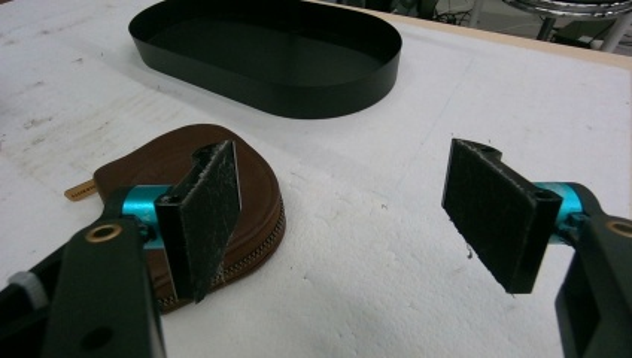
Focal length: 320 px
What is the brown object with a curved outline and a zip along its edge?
It is a brown zipped pouch that resembles a leather coin purse.
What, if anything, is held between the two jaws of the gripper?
Nothing is held between the jaws, which are open and apart.
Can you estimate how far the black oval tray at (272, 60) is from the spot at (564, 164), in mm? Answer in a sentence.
The spot at (564, 164) and the black oval tray at (272, 60) are 260 millimetres apart.
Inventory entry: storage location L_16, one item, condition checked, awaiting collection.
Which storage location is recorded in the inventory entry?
L_16
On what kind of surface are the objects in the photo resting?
A white, slightly marked tabletop
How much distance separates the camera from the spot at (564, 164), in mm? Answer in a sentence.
From the look of it, the spot at (564, 164) is 207 millimetres from the camera.
